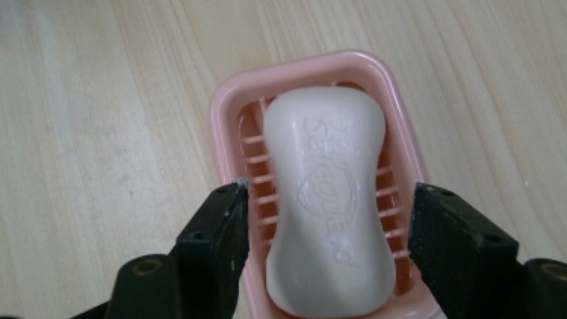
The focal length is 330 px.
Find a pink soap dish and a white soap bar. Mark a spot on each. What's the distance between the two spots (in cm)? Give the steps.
Pink soap dish: pixel (350, 68), depth ≈ 14.7 cm
White soap bar: pixel (330, 260), depth ≈ 12.0 cm
Offset across the image ≈ 8.0 cm
Depth offset = 14.7 − 12.0 = 2.7 cm
Total distance = √(offset across the image² + depth offset²) = √(8.0² + 2.7²) = 8.4 cm
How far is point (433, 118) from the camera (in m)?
0.18
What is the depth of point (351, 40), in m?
0.18
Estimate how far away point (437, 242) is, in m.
0.08
